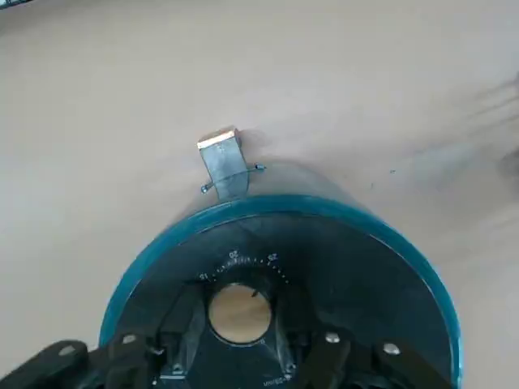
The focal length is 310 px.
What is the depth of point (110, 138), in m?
0.417
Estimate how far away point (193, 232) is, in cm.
16.5
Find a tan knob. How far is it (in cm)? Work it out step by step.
Pixel: (238, 310)
Edges: (218, 292), (261, 335)
Size in pixels = √((261 − 218)² + (335 − 292)²) = 61 px
Actual size ≈ 3.0 cm
Distance from the camera = focal length × actual size / size in pixels = 310 × 3.0 / 61 = 15.2 cm
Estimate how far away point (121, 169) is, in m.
0.423
